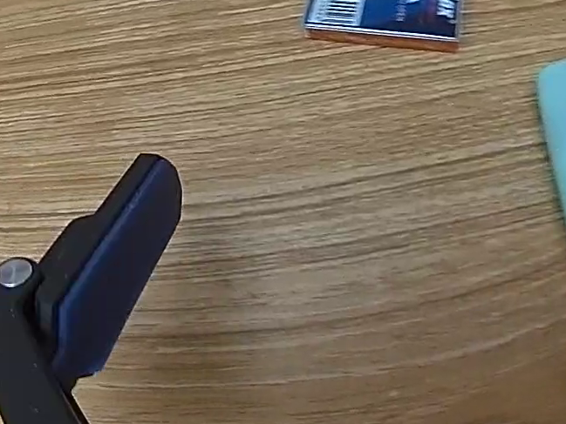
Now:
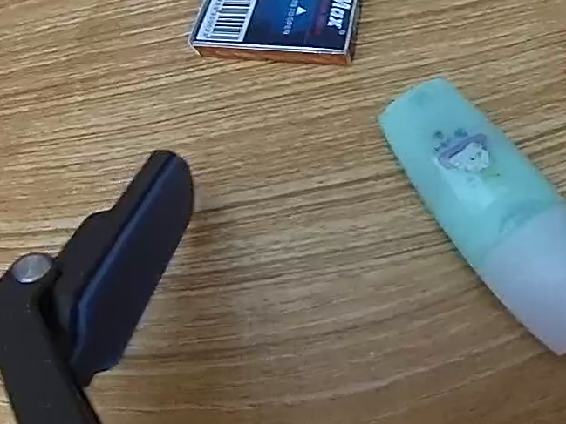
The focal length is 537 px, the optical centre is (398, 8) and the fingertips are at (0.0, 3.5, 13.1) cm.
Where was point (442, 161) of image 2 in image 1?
out of view
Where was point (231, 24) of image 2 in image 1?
[343, 9]
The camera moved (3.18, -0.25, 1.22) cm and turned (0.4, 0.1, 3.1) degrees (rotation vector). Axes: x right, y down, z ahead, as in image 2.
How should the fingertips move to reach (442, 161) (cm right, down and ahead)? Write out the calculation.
In image 1: out of view, so can't triangulate
Estimated depth ~ 11.3 cm
Right of the camera = (x - centre x) * depth / focal length = (442 - 398) * 11.3 / 537 = 0.9 cm
Down from the camera = (y - centre y) * depth / focal length = (161 - 8) * 11.3 / 537 = 3.2 cm
From the fingertips = (right, down, depth) - fingertips = (0.9, 3.2, 11.3) - (0.0, 3.5, 13.1) = (0.9, -0.3, -1.8) cm
Would closing now pinch that exact spot? yes
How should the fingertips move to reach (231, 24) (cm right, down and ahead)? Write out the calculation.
In image 1: (343, 9)
Lens distortion: small
Without the rotation = (343, 9) rotated by (-0.4, -0.1, -3.1) degrees = (342, 16)
Shift in x = 342 - 231 = 111 px
Pixels from centre = 342 - 398 = -56 px
Depth = (focal length * move right - pixels from centre * move ahead) / shift = (537 * 3.18 - (-56) * 1.22) / 111 = (1707.66 - (-68.32)) / 111 = 1775.98 / 111 = 16.0 cm
Right of the camera ~ -5.2 cm
Down from the camera ~ 0.5 cm
From the fingertips = (right, down, depth) - fingertips = (-5.2, 0.5, 16.0) - (0.0, 3.5, 13.1) = (-5.2, -3.0, 2.9) cm
Would closing now pinch that exact spot? no
